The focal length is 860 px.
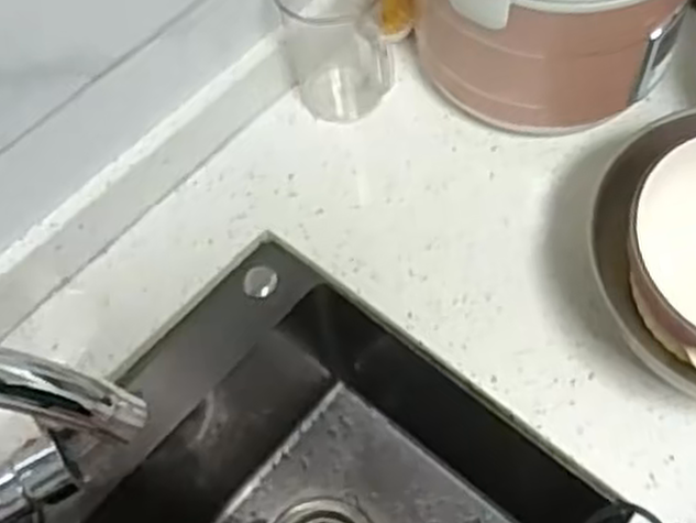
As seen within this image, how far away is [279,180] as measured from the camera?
2.497 feet

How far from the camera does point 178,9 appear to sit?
0.666 meters

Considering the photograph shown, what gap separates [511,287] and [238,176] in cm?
25.7

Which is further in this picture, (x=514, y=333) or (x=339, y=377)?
(x=339, y=377)

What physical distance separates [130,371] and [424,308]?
0.762 feet

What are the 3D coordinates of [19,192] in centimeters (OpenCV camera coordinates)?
(-23.3, -5.0, 65.2)

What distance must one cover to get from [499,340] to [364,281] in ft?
0.394

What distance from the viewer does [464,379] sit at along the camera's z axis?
26.02 inches

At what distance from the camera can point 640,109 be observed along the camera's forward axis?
764 millimetres

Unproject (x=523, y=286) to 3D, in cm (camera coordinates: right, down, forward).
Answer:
(14.5, 2.1, 69.4)

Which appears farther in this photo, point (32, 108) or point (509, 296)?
point (509, 296)

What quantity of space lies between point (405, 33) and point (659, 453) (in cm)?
43.8

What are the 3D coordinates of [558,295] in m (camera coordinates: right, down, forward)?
(0.172, 0.028, 0.688)

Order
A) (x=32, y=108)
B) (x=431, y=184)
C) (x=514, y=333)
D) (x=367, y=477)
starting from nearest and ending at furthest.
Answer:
(x=32, y=108) < (x=514, y=333) < (x=431, y=184) < (x=367, y=477)

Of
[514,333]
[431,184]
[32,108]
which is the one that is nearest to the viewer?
[32,108]

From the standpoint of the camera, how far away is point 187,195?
0.758 meters

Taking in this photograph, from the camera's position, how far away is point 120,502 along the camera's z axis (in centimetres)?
80.7

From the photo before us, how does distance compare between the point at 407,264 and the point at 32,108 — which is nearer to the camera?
the point at 32,108

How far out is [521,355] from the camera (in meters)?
0.665

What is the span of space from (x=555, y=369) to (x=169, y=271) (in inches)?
12.56

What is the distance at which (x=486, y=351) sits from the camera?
668 millimetres

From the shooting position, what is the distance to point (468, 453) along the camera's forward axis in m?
0.832

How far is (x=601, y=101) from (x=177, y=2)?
35.7 cm
